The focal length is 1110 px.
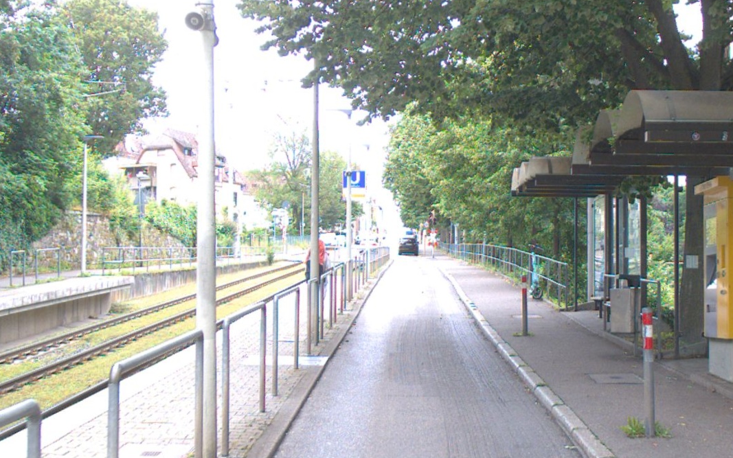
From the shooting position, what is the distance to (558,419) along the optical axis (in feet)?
32.1

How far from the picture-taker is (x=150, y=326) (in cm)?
3078

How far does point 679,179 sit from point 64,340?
17357 mm

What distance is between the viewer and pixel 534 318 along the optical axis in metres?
20.8

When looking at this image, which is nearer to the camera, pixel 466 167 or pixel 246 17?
pixel 246 17

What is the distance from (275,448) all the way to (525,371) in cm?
545

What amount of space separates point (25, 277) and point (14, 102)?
7.45 m

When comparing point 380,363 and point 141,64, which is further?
point 141,64

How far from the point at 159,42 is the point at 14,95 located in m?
29.9

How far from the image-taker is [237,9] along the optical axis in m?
14.4

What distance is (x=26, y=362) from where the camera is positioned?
2358 cm

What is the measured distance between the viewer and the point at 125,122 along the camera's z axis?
208ft

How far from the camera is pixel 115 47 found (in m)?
62.0

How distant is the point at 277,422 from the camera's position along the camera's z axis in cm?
921

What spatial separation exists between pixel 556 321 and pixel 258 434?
39.1ft

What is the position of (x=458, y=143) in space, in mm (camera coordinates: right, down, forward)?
(3240, -2840, 38764)

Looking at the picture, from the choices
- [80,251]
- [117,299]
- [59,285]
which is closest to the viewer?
[59,285]

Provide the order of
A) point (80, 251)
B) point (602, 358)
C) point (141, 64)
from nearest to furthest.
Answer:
point (602, 358)
point (80, 251)
point (141, 64)

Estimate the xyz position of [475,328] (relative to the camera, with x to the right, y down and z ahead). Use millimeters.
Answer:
(1939, 1679, 19560)

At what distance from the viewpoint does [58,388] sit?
19.2m

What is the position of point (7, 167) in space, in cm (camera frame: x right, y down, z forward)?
(-1155, -188, 3656)

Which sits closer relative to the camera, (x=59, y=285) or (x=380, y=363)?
(x=380, y=363)

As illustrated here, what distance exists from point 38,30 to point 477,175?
16550 millimetres
